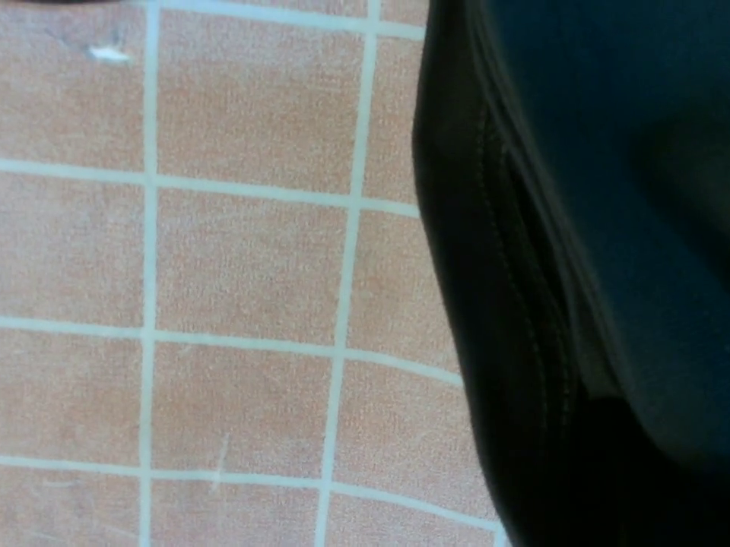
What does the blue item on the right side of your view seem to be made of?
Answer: Fabric
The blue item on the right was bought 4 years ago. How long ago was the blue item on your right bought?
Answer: 4 years ago
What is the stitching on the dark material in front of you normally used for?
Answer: Holding pieces of material together
which is deeper the stitched hem located at (508,304) or the spot at pixel (344,173)
Answer: The spot at pixel (344,173)
Between the spot at pixel (72,210) and the stitched hem located at (508,304), what's the distance?
Answer: 10.2 cm
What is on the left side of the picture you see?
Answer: An orange-pink surface with pale grid lines
What's the range from the camera to the spot at pixel (546,317)?
Answer: 12.2 cm
